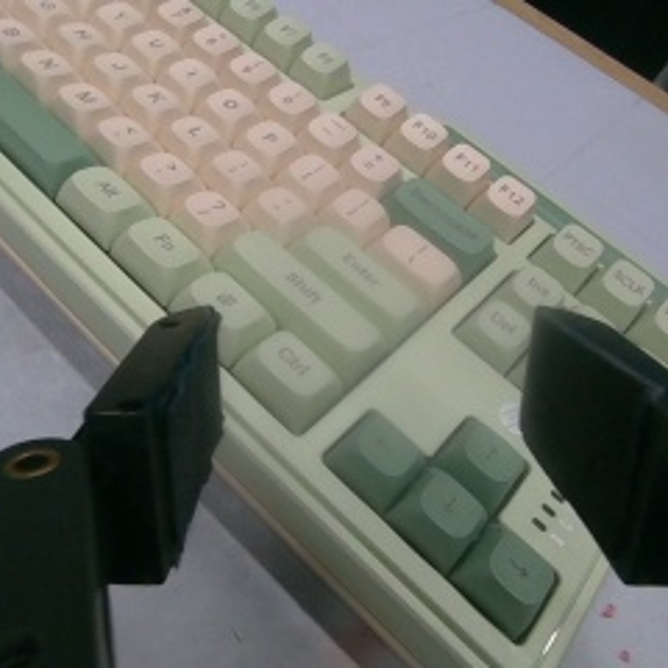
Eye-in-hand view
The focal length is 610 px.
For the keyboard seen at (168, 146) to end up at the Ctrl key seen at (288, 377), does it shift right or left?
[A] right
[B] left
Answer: A
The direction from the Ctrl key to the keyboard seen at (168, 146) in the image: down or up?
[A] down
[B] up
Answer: B
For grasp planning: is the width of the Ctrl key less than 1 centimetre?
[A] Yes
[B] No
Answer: B
